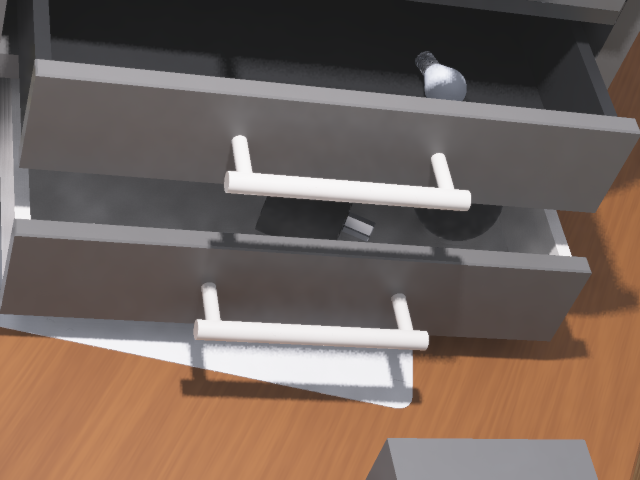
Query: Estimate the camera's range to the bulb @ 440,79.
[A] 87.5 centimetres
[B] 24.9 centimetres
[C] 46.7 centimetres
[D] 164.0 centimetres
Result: A
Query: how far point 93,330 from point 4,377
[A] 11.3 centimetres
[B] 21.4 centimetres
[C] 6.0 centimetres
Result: C
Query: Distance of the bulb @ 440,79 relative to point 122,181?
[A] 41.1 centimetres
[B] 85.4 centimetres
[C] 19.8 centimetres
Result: C
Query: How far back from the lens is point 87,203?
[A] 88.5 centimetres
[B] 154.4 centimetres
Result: A
